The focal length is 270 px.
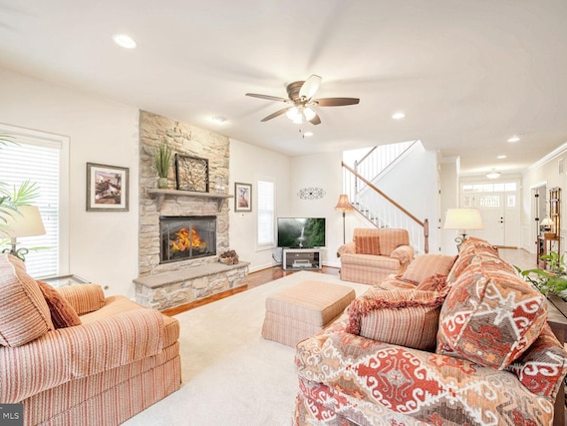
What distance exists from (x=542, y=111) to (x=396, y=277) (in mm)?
3104

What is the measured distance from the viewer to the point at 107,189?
131 inches

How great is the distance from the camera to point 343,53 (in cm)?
236

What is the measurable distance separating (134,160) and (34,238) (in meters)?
1.44

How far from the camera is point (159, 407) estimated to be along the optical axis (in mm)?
1709

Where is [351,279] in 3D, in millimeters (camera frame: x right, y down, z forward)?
(1202, 1198, 4892)

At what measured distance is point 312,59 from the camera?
7.98ft

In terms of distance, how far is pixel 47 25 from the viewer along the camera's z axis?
197cm

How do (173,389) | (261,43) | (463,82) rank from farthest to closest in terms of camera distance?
(463,82) → (261,43) → (173,389)

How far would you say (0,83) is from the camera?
99.8 inches

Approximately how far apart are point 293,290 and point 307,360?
5.07 feet

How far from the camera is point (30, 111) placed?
271 cm

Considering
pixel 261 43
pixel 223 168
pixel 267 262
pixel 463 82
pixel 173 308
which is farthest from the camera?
pixel 267 262

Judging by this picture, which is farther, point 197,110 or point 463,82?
point 197,110

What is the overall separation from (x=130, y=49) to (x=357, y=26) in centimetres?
188

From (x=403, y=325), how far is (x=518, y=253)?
9.93 metres

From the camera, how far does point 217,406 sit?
1746 millimetres

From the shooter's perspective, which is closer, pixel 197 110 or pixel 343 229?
pixel 197 110

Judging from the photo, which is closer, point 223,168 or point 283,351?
point 283,351

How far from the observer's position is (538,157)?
23.1ft

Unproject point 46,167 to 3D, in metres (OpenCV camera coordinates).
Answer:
(-2.58, -0.50, 2.84)

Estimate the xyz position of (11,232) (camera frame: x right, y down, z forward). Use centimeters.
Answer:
(-227, 17, 217)

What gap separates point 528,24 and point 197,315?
159 inches
